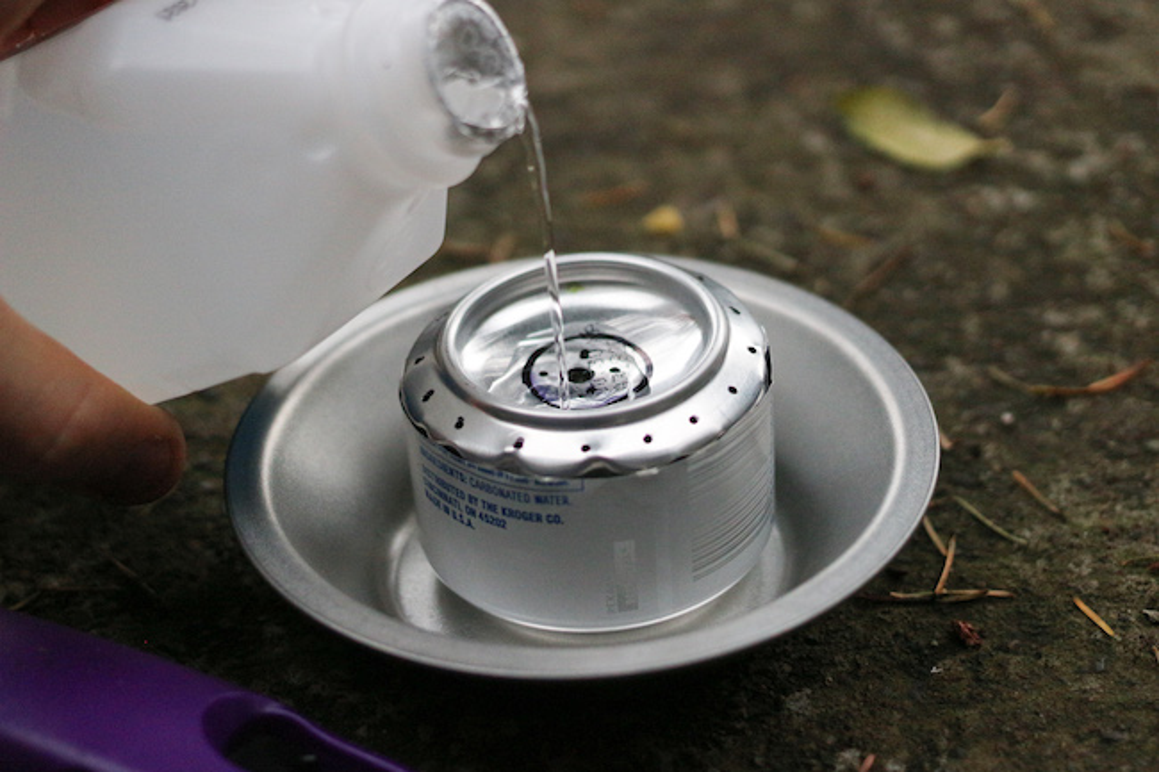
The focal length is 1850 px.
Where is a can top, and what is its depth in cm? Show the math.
Pixel: (616, 368)
Edges: (402, 389), (765, 350)
Size in the image = √((765 − 402)² + (389 − 350)²) = 365 px
Actual size ≈ 6.4 cm
Depth = focal length × actual size ÷ size in the image = 1850 × 6.4 ÷ 365 = 32.4 cm
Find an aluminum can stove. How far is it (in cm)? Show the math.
Pixel: (594, 446)
Edges: (423, 546), (765, 339)
Size in the image = √((765 − 423)² + (546 − 339)²) = 400 px
Actual size ≈ 6.8 cm
Depth = focal length × actual size ÷ size in the image = 1850 × 6.8 ÷ 400 = 31.4 cm
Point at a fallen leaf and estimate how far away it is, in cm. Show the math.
Pixel: (912, 131)
Edges: (838, 104), (1004, 148)
Size in the image = √((1004 − 838)² + (148 − 104)²) = 172 px
Actual size ≈ 4.7 cm
Depth = focal length × actual size ÷ size in the image = 1850 × 4.7 ÷ 172 = 50.6 cm
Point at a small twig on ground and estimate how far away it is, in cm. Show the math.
Pixel: (1072, 391)
Edges: (994, 378), (1150, 362)
Size in the image = √((1150 − 994)² + (378 − 362)²) = 157 px
Actual size ≈ 3.4 cm
Depth = focal length × actual size ÷ size in the image = 1850 × 3.4 ÷ 157 = 40.1 cm
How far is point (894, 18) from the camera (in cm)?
55.9
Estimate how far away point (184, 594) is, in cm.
36.0
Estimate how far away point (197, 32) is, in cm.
31.0
